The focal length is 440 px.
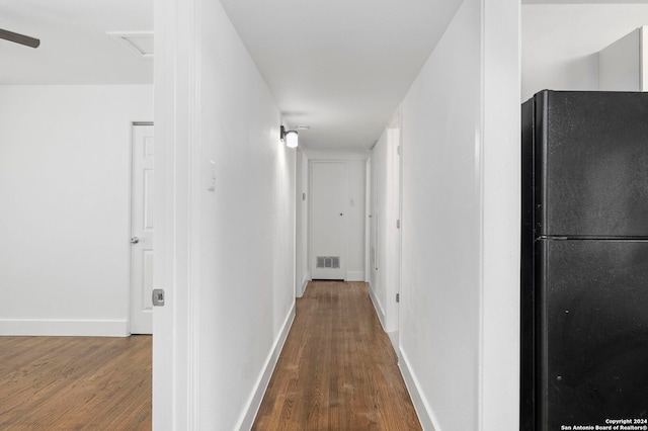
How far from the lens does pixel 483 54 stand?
64.9 inches

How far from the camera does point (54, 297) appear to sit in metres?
4.33

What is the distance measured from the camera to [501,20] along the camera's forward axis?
1.60 meters

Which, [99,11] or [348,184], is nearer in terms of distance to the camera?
[99,11]

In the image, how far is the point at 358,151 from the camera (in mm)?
7410

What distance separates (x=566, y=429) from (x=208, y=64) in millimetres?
1951

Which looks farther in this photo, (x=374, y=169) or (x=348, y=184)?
(x=348, y=184)

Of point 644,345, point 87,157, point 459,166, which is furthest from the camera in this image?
point 87,157

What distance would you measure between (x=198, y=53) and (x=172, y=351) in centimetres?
112

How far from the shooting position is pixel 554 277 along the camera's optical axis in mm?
1563

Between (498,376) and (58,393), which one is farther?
(58,393)

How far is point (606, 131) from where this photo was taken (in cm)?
157

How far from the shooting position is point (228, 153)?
219cm

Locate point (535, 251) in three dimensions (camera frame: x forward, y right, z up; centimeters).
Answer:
(162, 77, -13)

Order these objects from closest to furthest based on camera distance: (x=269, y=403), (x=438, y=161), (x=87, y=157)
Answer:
(x=438, y=161) → (x=269, y=403) → (x=87, y=157)

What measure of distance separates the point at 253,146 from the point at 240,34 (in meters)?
0.69

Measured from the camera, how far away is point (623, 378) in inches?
61.2

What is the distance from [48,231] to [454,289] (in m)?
3.98

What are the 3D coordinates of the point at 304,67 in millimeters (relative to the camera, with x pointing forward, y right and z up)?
(2998, -134, 1007)

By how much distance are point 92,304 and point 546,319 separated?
416 centimetres

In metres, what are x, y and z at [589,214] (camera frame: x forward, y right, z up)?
(1.57, 0.94, 0.00)

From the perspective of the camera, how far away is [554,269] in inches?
61.6

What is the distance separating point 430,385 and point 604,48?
204 cm
